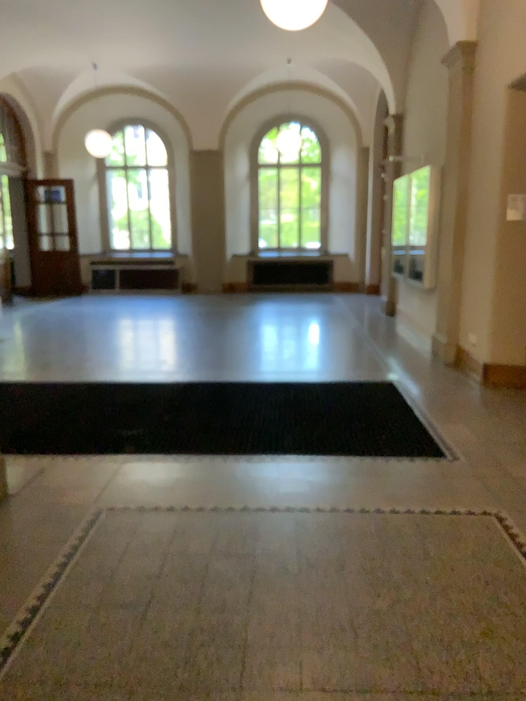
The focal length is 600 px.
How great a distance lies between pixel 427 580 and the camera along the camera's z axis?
250 cm

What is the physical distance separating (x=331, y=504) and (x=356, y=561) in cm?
56

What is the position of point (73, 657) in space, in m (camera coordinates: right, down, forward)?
(-0.66, 1.10, 2.08)

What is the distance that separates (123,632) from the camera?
2203mm

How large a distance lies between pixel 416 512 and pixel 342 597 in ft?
2.83

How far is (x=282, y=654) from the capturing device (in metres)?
2.09

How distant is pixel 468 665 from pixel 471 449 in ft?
6.87

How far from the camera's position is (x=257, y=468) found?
3684 millimetres

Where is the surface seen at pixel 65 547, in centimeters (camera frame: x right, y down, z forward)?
(-92, 96, 279)

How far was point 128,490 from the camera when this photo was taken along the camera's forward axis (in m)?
3.40

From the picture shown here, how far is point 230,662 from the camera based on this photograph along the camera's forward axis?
2049 millimetres

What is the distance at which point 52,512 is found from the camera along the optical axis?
314cm

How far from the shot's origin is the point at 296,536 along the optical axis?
9.41 feet

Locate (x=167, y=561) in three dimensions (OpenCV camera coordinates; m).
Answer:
(-0.42, 0.98, 2.67)

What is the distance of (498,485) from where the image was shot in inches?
135
